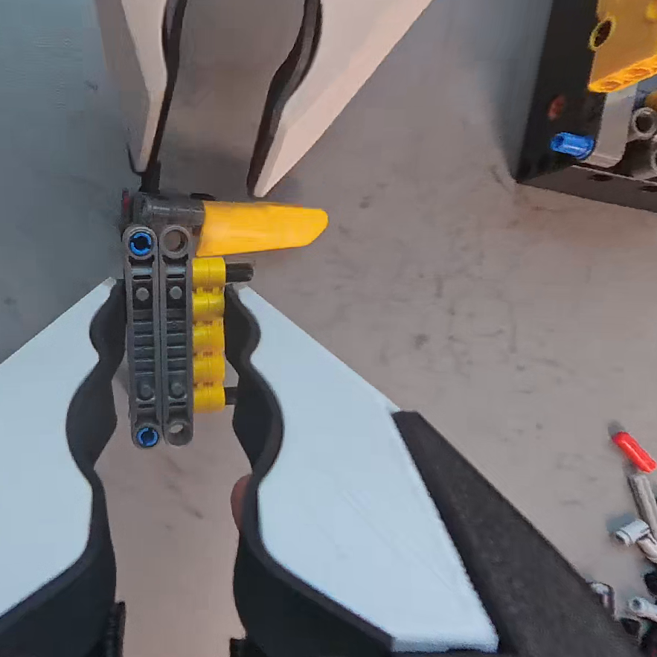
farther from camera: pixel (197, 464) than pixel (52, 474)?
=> Yes
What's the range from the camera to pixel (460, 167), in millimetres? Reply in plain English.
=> About 202 mm.
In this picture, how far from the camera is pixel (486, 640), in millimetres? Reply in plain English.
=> Approximately 68 mm.
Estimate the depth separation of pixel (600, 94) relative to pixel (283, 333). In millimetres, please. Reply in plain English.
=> By about 64 mm.
